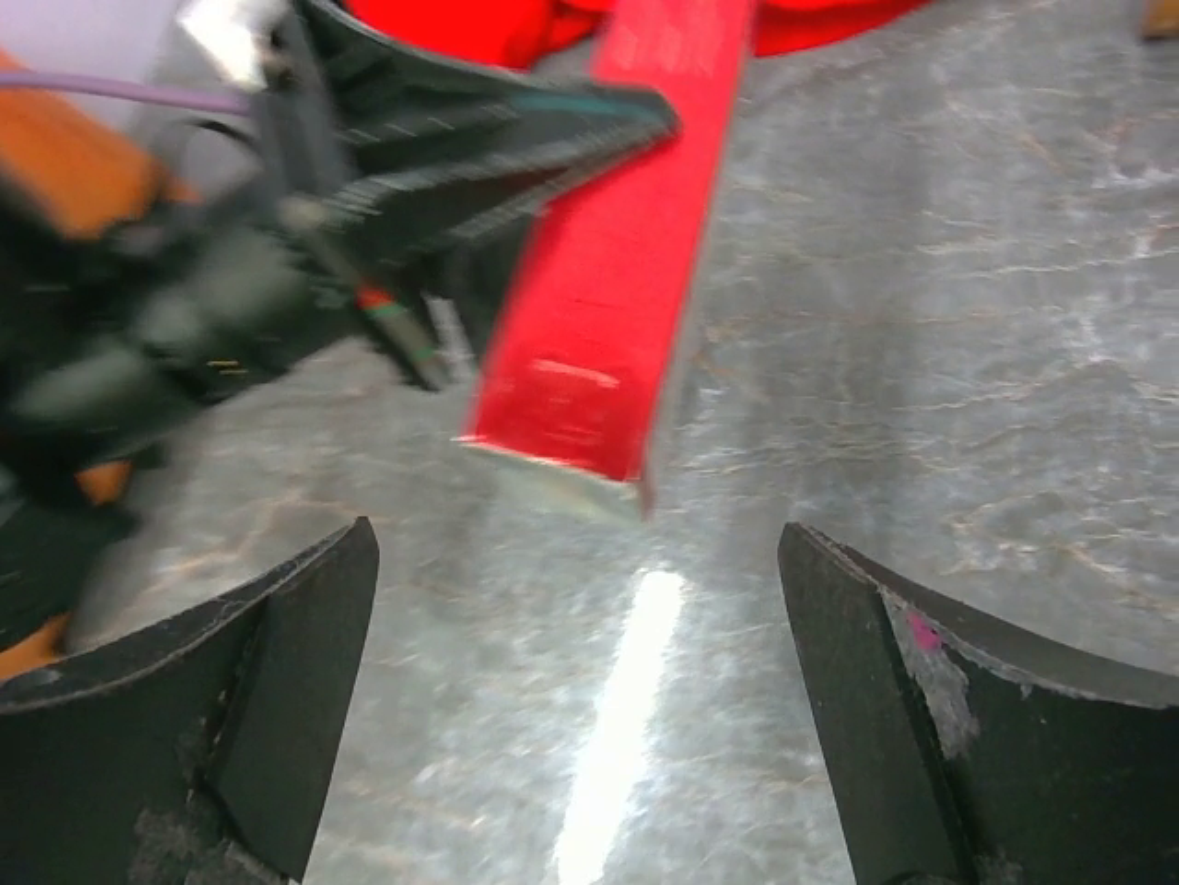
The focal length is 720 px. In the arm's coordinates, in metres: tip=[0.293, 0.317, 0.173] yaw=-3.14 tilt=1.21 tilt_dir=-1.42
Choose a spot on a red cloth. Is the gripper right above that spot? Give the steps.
Red cloth: at (492, 32)
Spot straight below the gripper: (723, 609)
Gap right in the picture ≈ -0.094 m
Gap up in the picture ≈ 0.299 m
Picture right, in the arm's axes = (cos(yaw), sin(yaw)) = (cos(-3.14), sin(-3.14)) = (-1.000, -0.002)
Picture up, in the arm's axes = (-sin(yaw), cos(yaw)) = (0.002, -1.000)
Move = gap right × picture right + gap up × picture up = -0.094 × (-1.000, -0.002) + 0.299 × (0.002, -1.000) = (0.095, -0.299) m
New position = tip + move = (0.293, 0.317) + (0.095, -0.299) = (0.388, 0.018) m
Distance to move = √(0.095² + (-0.299)²) = 0.314 m
Lined up (within 0.02 m)? 0.314 ≥ 0.02, so no
